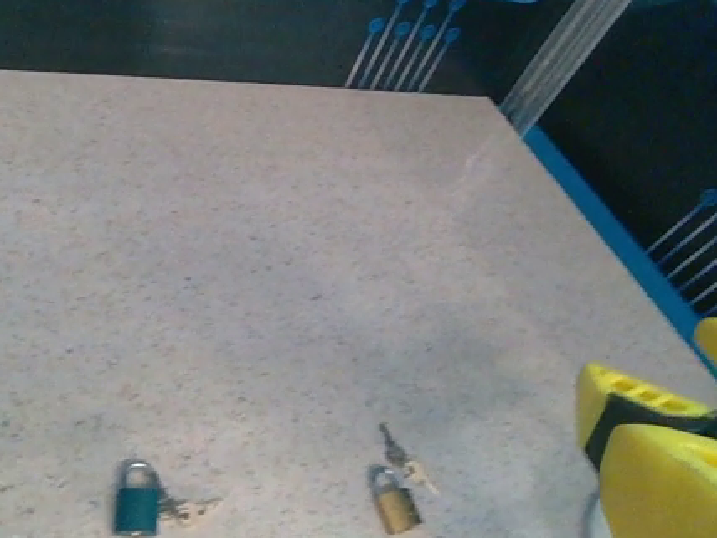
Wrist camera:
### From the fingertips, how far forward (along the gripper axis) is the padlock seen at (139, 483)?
208 mm.

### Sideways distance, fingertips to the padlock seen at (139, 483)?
80 mm to the left.

